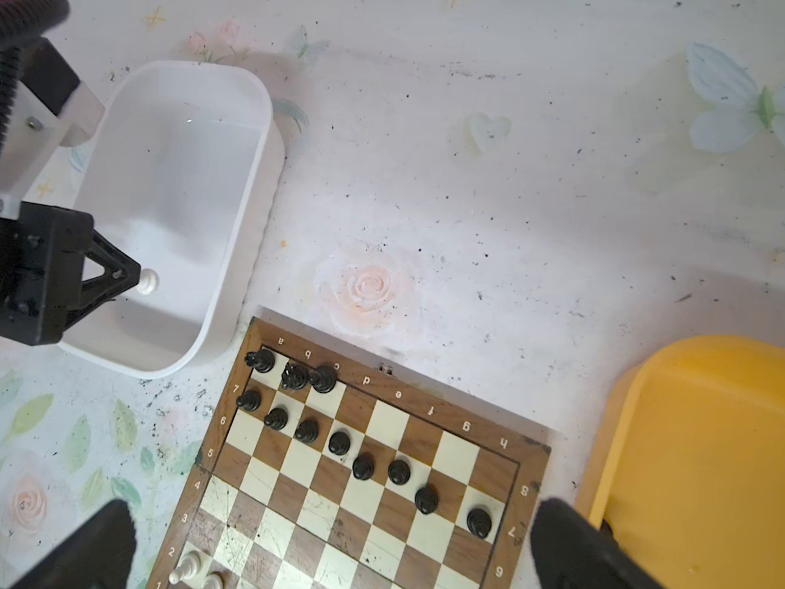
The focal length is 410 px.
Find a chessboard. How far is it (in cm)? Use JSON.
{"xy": [354, 512], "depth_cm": 29.5}
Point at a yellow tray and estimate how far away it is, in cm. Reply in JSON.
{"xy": [757, 484], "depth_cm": 25.2}
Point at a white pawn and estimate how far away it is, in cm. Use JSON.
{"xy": [188, 565], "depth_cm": 31.0}
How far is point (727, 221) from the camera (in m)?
0.288
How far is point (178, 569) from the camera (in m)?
0.304
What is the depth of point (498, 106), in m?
0.346
